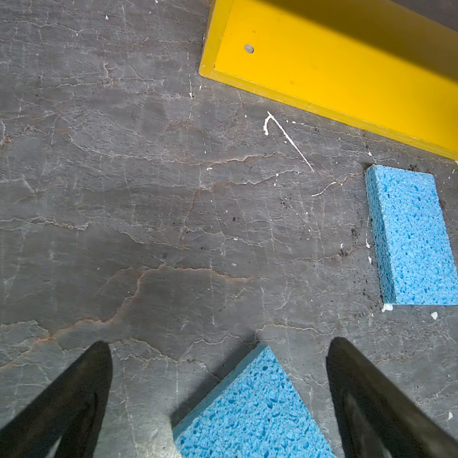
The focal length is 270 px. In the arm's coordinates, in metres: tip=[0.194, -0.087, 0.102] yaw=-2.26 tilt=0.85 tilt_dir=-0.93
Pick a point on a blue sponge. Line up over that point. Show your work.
Blue sponge: at (413, 251)
Spot straight below the gripper: (180, 338)
Gap right in the image ≈ 0.206 m
Gap up in the image ≈ 0.062 m
Image right, in the arm's axes = (cos(yaw), sin(yaw)) = (cos(-2.26), sin(-2.26)) = (-0.636, -0.772)
Image up, in the arm's axes = (-sin(yaw), cos(yaw)) = (0.772, -0.636)
Move = gap right · image right + gap up · image up = 0.206 · (-0.636, -0.772) + 0.062 · (0.772, -0.636) = (-0.083, -0.198) m
New position = tip + move = (0.194, -0.087) + (-0.083, -0.198) = (0.111, -0.285) m
Length of the move = √((-0.083)² + (-0.198)²) = 0.215 m
Lined up to begin with (within 0.02 m)? 0.215 ≥ 0.02, so no
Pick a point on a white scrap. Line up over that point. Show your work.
White scrap: at (270, 117)
Spot straight below the gripper: (180, 338)
Gap right in the image ≈ 0.078 m
Gap up in the image ≈ 0.181 m
Image right, in the arm's axes = (cos(yaw), sin(yaw)) = (cos(-2.26), sin(-2.26)) = (-0.636, -0.772)
Image up, in the arm's axes = (-sin(yaw), cos(yaw)) = (0.772, -0.636)
Move = gap right · image right + gap up · image up = 0.078 · (-0.636, -0.772) + 0.181 · (0.772, -0.636) = (0.090, -0.175) m
New position = tip + move = (0.194, -0.087) + (0.090, -0.175) = (0.284, -0.262) m
Length of the move = √(0.090² + (-0.175)²) = 0.197 m
Lined up to begin with (within 0.02 m)? 0.197 ≥ 0.02, so no
